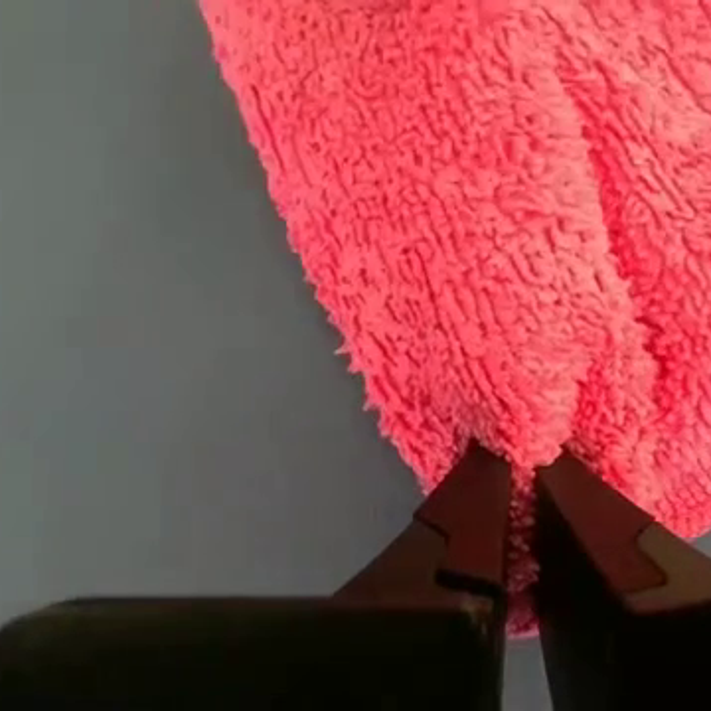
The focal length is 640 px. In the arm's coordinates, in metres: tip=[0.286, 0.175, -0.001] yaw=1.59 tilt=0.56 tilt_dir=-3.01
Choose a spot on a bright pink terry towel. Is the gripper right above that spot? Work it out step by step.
Bright pink terry towel: pixel (684, 224)
Where the gripper would land: (506, 467)
Error right in the picture ≈ 0.032 m
Error up in the picture ≈ 0.043 m
Picture right, in the arm's axes = (cos(yaw), sin(yaw)) = (cos(1.59), sin(1.59)) = (-0.019, 1.000)
Picture up, in the arm's axes = (-sin(yaw), cos(yaw)) = (-1.000, -0.019)
Move = error right × picture right + error up × picture up = 0.032 × (-0.019, 1.000) + 0.043 × (-1.000, -0.019) = (-0.044, 0.031) m
New position = tip + move = (0.286, 0.175) + (-0.044, 0.031) = (0.242, 0.206) m
Length of the move = √((-0.044)² + 0.031²) = 0.054 m
Lined up (within 0.02 m)? 0.054 ≥ 0.02, so no
